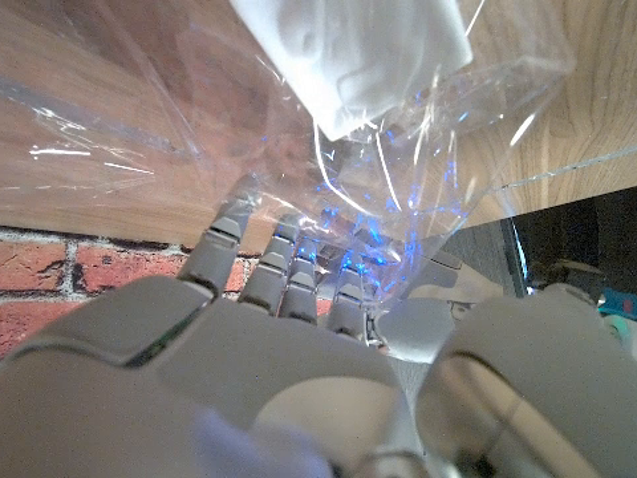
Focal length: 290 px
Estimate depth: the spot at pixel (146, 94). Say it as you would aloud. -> Eighteen centimetres
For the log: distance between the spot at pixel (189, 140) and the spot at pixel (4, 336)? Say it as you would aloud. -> Thirty-one centimetres
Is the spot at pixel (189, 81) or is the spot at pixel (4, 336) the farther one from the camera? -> The spot at pixel (4, 336)
